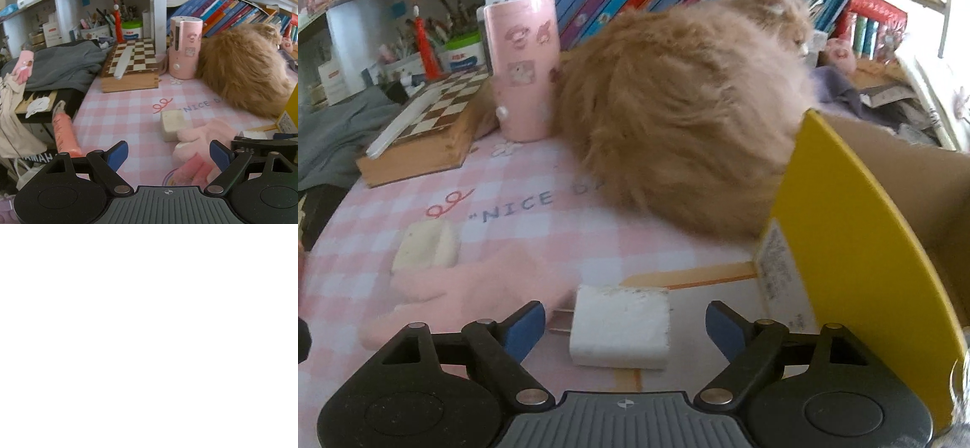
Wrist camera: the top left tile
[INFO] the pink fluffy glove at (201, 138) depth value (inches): 10
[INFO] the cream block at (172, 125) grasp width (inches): 2
